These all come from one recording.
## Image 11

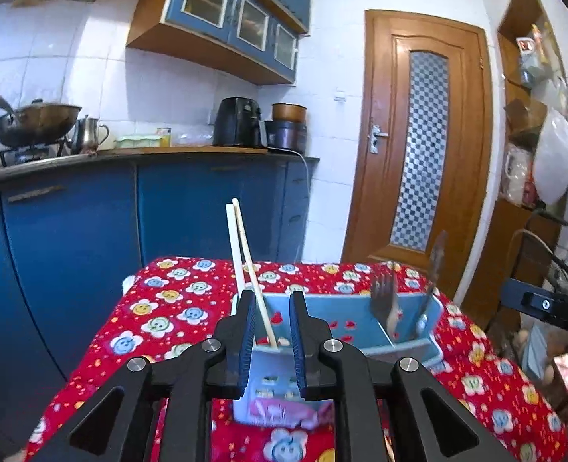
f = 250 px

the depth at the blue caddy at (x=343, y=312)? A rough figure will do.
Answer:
202 millimeters.
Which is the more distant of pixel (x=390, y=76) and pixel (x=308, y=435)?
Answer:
Pixel (x=390, y=76).
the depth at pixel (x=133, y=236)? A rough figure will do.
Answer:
588 millimeters.
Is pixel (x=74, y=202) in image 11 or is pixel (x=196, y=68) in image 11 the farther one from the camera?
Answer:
Pixel (x=196, y=68) in image 11.
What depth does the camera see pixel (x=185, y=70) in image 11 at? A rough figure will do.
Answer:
1054 millimeters.
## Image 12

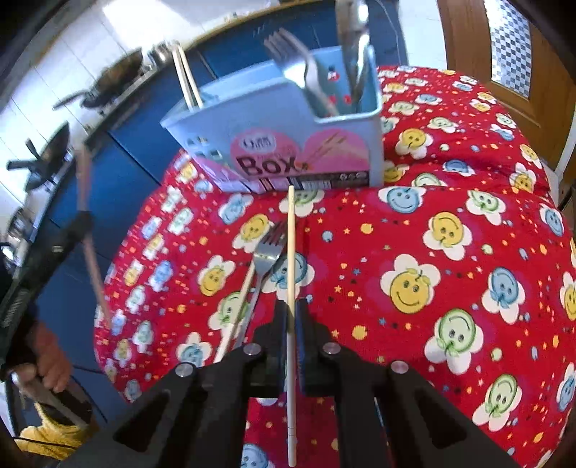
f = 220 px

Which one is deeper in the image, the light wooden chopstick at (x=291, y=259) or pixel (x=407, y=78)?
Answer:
Pixel (x=407, y=78).
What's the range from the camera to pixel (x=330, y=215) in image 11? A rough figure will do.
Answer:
1645 millimeters.
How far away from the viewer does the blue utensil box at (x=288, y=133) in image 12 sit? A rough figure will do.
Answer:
143 millimeters.
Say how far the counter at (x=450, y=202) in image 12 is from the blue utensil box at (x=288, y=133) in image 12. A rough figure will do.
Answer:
133 millimeters.
